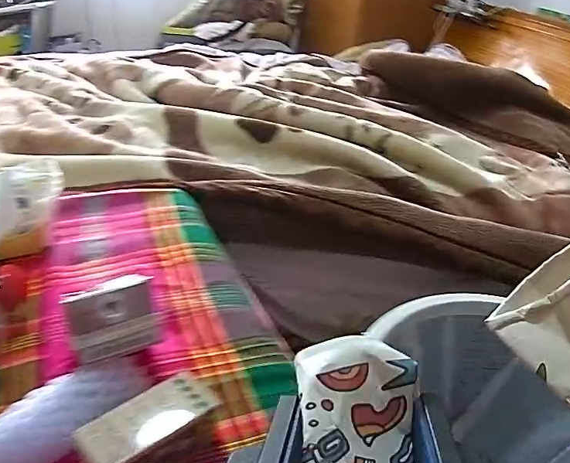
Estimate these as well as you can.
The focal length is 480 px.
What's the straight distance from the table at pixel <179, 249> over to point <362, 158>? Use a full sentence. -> The distance separating the table at pixel <179, 249> and point <362, 158> is roughly 40.9 cm.
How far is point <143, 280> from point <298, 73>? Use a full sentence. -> The 3D distance between point <143, 280> and point <298, 73> comes to 103.5 cm.
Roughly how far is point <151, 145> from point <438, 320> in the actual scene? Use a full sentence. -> Going straight from point <151, 145> to point <438, 320> covers 57.6 cm.
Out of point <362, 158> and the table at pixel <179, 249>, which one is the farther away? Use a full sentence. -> Between point <362, 158> and the table at pixel <179, 249>, the object deeper in the scene is point <362, 158>.
